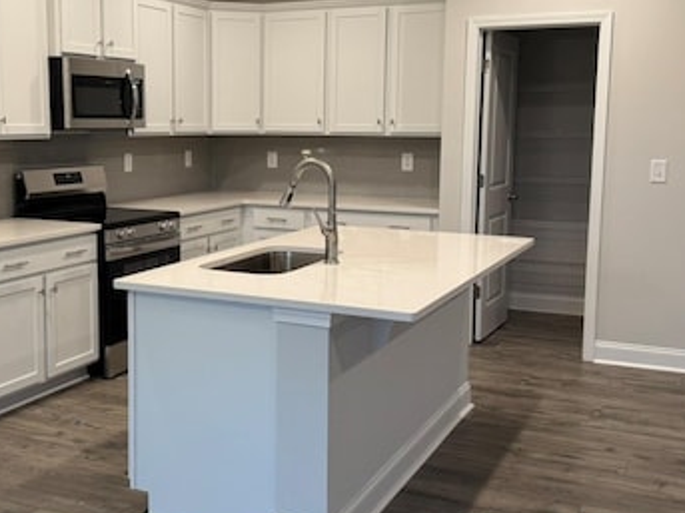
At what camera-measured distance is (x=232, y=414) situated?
2.93 meters

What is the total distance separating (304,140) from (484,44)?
1675 mm

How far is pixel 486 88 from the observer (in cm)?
547

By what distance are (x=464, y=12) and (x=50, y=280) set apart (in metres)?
2.95

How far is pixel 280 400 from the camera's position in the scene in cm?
281

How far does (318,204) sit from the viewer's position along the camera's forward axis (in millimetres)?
6147

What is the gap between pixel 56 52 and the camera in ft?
14.7

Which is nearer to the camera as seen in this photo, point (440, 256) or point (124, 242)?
point (440, 256)

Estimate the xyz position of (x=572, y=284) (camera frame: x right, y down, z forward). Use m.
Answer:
(1.71, 0.20, 6.69)

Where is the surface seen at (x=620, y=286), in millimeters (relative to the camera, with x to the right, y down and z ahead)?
(1615, 170, 5248)

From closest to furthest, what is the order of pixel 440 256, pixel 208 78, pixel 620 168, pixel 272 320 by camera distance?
1. pixel 272 320
2. pixel 440 256
3. pixel 620 168
4. pixel 208 78

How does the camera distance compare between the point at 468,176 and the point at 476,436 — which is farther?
the point at 468,176

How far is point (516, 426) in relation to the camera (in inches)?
165

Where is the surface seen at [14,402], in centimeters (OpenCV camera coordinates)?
(-162, 72, 419)

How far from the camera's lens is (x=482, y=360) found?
17.6 feet

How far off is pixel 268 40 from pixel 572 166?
8.00 feet

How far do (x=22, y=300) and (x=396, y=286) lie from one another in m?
2.07

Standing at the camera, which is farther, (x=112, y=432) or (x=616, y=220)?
(x=616, y=220)

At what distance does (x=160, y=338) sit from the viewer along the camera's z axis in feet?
9.81

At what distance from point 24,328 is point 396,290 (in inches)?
84.3

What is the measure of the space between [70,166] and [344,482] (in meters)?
2.98

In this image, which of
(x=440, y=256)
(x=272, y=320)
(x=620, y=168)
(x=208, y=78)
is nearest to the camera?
(x=272, y=320)

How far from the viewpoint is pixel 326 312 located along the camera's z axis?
8.64ft
